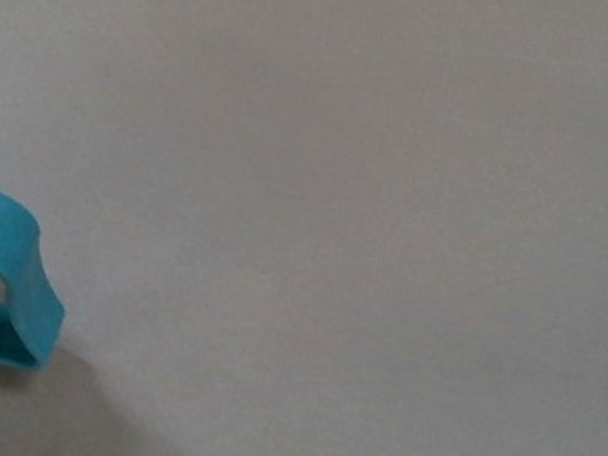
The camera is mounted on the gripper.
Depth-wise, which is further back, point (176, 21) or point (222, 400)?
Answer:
Farther: point (176, 21)
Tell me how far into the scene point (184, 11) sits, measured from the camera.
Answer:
Roughly 0.326 meters from the viewpoint.
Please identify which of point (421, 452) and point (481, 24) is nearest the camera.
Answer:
Point (421, 452) is closest.
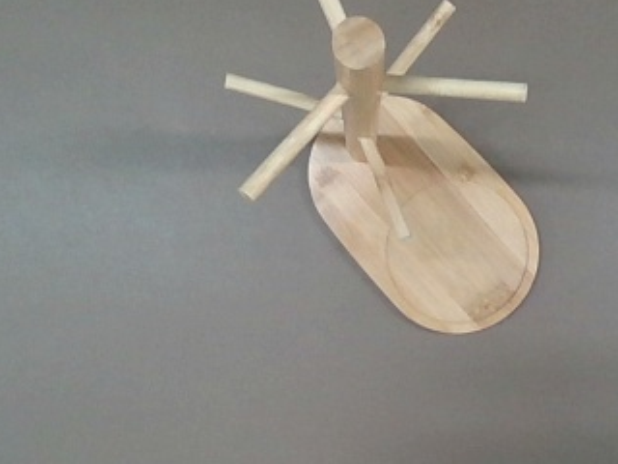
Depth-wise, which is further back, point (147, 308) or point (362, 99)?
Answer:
Farther: point (147, 308)
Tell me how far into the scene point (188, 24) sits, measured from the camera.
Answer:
Roughly 0.650 meters from the viewpoint.
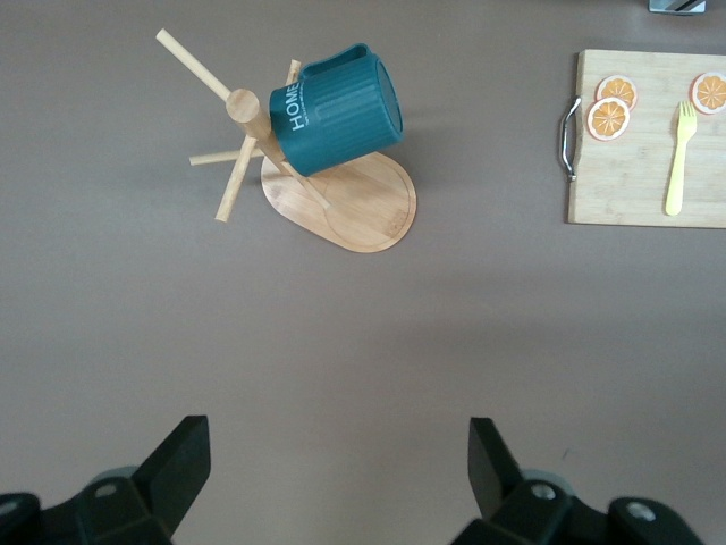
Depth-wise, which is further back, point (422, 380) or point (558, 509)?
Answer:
Farther: point (422, 380)
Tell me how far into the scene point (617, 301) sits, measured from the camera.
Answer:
Roughly 0.649 meters from the viewpoint.
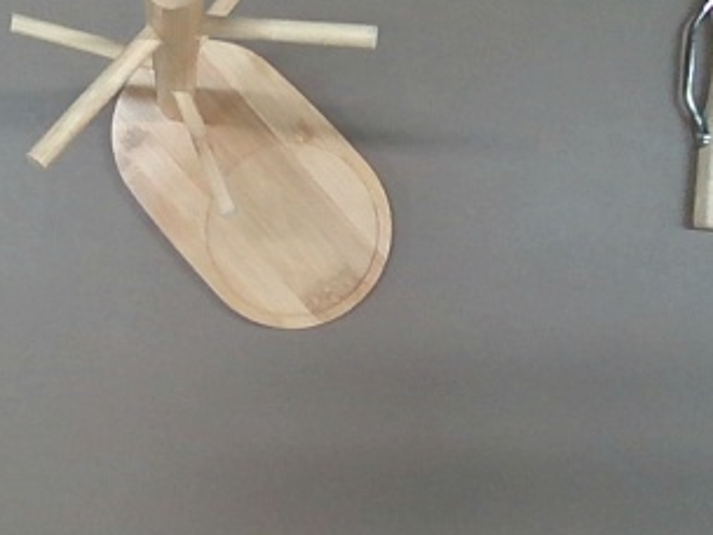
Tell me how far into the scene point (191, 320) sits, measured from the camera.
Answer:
Roughly 0.622 meters from the viewpoint.
